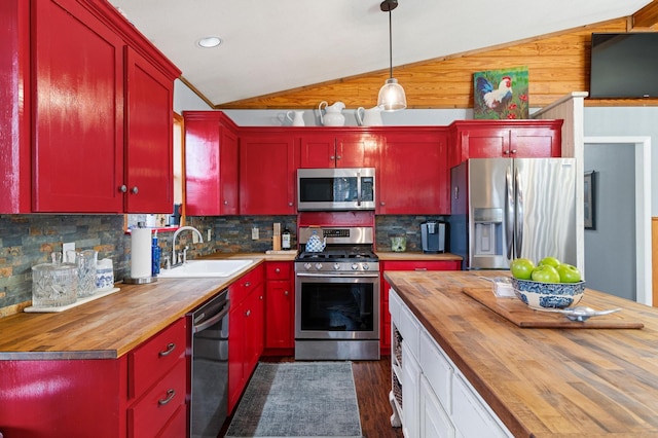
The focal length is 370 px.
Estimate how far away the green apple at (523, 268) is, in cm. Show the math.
Edge pixels: (509, 268), (534, 268)
Actual size ≈ 8.8 cm
Apparent size = 534 - 509 = 25 px
Depth = focal length · actual size / apparent size = 370 · 8.8 / 25 = 130.2 cm
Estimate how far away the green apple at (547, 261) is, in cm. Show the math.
Edge pixels: (538, 262), (560, 263)
Actual size ≈ 8.0 cm
Apparent size = √((560 - 538)² + (263 - 262)²) = 22 px
Depth = focal length · actual size / apparent size = 370 · 8.0 / 22 = 134.5 cm
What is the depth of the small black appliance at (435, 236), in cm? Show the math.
Edge pixels: (433, 220), (433, 253)
Actual size ≈ 32.8 cm
Apparent size = 253 - 220 = 33 px
Depth = focal length · actual size / apparent size = 370 · 32.8 / 33 = 367.8 cm
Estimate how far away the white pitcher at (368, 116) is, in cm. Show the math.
Edge pixels: (355, 116), (382, 116)
Actual size ≈ 27.3 cm
Apparent size = 382 - 355 = 27 px
Depth = focal length · actual size / apparent size = 370 · 27.3 / 27 = 374.1 cm
